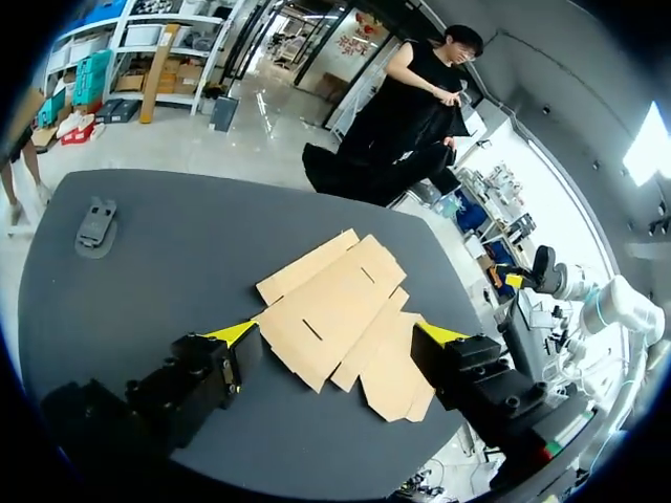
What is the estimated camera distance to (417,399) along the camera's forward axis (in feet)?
1.099

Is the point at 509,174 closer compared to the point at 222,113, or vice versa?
the point at 222,113

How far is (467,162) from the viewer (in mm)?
3710

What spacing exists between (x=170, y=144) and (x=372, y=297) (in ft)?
6.222

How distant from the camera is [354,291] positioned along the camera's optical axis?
0.418 m

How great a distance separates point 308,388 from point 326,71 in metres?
4.099

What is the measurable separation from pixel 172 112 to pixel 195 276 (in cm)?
235.7

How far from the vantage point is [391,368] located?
353mm

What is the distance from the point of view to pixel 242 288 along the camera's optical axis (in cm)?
30.1

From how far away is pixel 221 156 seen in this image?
5.010ft

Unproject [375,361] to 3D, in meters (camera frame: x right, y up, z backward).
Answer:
(0.067, -0.201, -0.346)

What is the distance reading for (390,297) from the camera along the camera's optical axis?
0.464 metres

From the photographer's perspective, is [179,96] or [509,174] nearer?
[179,96]

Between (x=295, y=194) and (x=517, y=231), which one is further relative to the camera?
(x=517, y=231)

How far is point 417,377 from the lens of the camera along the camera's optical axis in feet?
1.210

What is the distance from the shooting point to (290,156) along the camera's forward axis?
2.071 m

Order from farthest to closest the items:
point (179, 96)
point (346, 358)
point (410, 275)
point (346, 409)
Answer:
point (179, 96) → point (410, 275) → point (346, 358) → point (346, 409)

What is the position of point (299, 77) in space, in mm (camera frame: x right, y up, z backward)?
(-672, 2988, -3029)

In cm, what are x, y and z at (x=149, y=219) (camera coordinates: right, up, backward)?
(-30.2, 4.3, -25.9)

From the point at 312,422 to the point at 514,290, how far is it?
4.609 m

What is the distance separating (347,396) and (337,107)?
3.467m

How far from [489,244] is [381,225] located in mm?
4145

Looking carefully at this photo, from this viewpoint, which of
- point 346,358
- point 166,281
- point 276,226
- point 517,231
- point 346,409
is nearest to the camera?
point 166,281
